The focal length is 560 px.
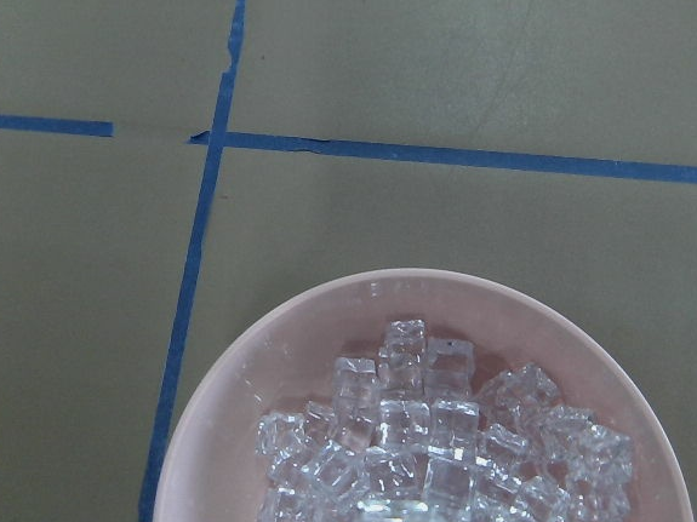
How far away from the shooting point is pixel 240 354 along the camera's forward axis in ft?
0.775

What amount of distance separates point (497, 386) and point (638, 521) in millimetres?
81

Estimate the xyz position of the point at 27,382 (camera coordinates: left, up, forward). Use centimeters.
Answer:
(19.8, -7.5, 34.6)

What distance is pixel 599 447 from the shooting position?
23.5 cm

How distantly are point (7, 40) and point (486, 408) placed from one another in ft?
1.321

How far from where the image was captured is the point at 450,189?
33.6 centimetres

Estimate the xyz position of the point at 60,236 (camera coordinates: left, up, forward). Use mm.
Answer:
(186, 16, 362)

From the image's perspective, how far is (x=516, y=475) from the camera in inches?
10.25

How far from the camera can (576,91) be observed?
338 mm

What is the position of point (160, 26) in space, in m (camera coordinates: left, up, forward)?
(0.128, 0.160, 0.383)

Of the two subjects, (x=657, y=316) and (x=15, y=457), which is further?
(x=15, y=457)

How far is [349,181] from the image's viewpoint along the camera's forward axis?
0.345 meters

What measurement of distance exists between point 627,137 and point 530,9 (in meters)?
0.102

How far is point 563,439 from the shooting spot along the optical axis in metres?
0.250

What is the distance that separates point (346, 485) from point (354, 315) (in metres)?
0.084

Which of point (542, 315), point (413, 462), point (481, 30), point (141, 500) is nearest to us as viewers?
point (542, 315)

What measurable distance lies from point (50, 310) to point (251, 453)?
171 mm

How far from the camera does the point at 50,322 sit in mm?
352

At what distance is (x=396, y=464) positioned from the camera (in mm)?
272

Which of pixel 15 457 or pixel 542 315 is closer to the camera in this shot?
pixel 542 315

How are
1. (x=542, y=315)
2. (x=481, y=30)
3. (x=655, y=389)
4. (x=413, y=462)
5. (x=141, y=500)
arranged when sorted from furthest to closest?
(x=481, y=30) → (x=141, y=500) → (x=655, y=389) → (x=413, y=462) → (x=542, y=315)

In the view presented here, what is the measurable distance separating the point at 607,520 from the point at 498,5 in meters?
0.297

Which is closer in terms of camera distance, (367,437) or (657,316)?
(367,437)
